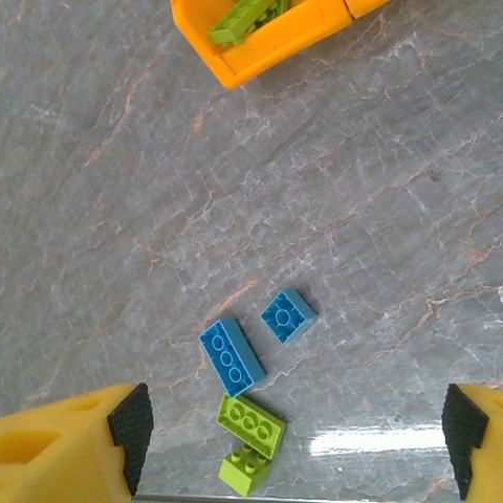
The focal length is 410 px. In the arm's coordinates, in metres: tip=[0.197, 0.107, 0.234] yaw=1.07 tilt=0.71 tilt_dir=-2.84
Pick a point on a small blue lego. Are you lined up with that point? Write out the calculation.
Small blue lego: pixel (289, 315)
Going straight down, the gripper lands at: (465, 302)
Error right in the image ≈ -0.128 m
Error up in the image ≈ -0.016 m
Image right, in the arm's axes = (cos(yaw), sin(yaw)) = (cos(1.07), sin(1.07)) = (0.480, 0.877)
Image up, in the arm's axes = (-sin(yaw), cos(yaw)) = (-0.877, 0.480)
Move = error right × image right + error up × image up = -0.128 × (0.480, 0.877) + (-0.016) × (-0.877, 0.480) = (-0.047, -0.120) m
New position = tip + move = (0.197, 0.107) + (-0.047, -0.120) = (0.150, -0.013) m
Length of the move = √((-0.047)² + (-0.120)²) = 0.129 m
Lined up (within 0.02 m)? 0.129 ≥ 0.02, so no
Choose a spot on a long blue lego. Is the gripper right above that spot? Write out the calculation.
Long blue lego: pixel (233, 356)
Going straight down, the gripper lands at: (465, 302)
Error right in the image ≈ -0.186 m
Error up in the image ≈ -0.055 m
Image right, in the arm's axes = (cos(yaw), sin(yaw)) = (cos(1.07), sin(1.07)) = (0.480, 0.877)
Image up, in the arm's axes = (-sin(yaw), cos(yaw)) = (-0.877, 0.480)
Move = error right × image right + error up × image up = -0.186 × (0.480, 0.877) + (-0.055) × (-0.877, 0.480) = (-0.041, -0.190) m
New position = tip + move = (0.197, 0.107) + (-0.041, -0.190) = (0.156, -0.083) m
Length of the move = √((-0.041)² + (-0.190)²) = 0.194 m
Lined up (within 0.02 m)? 0.194 ≥ 0.02, so no
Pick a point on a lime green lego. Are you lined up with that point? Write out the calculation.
Lime green lego: pixel (252, 424)
Going straight down, the gripper lands at: (465, 302)
Error right in the image ≈ -0.178 m
Error up in the image ≈ -0.119 m
Image right, in the arm's axes = (cos(yaw), sin(yaw)) = (cos(1.07), sin(1.07)) = (0.480, 0.877)
Image up, in the arm's axes = (-sin(yaw), cos(yaw)) = (-0.877, 0.480)
Move = error right × image right + error up × image up = -0.178 × (0.480, 0.877) + (-0.119) × (-0.877, 0.480) = (0.019, -0.213) m
New position = tip + move = (0.197, 0.107) + (0.019, -0.213) = (0.216, -0.106) m
Length of the move = √(0.019² + (-0.213)²) = 0.214 m
Lined up (within 0.02 m)? 0.214 ≥ 0.02, so no
